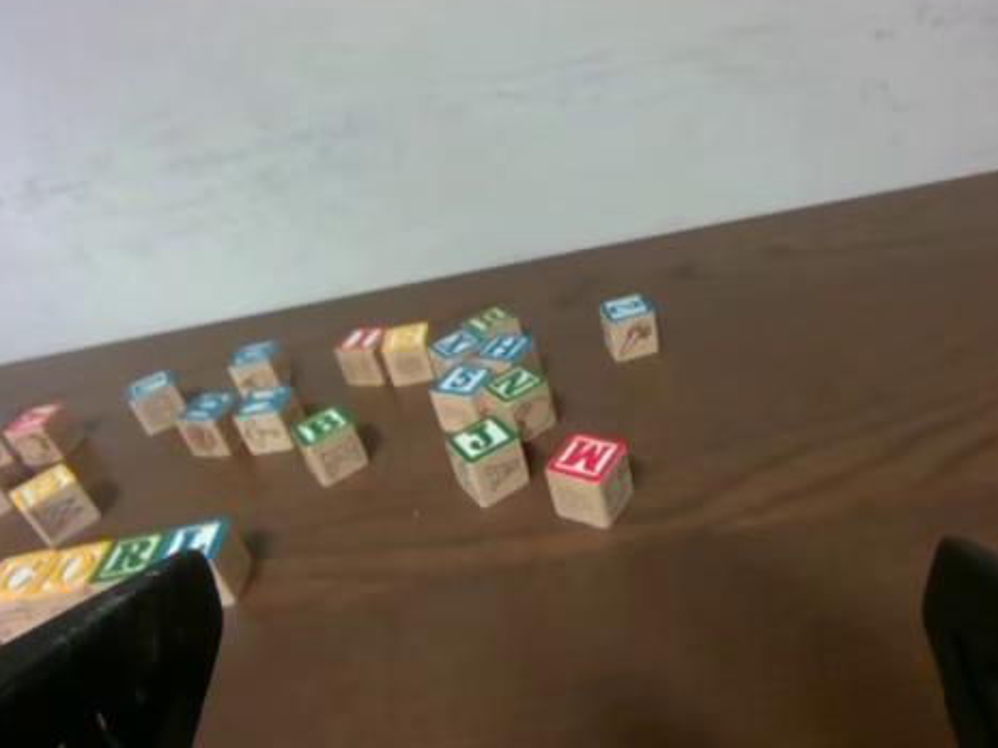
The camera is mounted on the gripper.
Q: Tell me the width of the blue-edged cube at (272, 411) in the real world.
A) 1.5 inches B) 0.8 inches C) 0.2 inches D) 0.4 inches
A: A
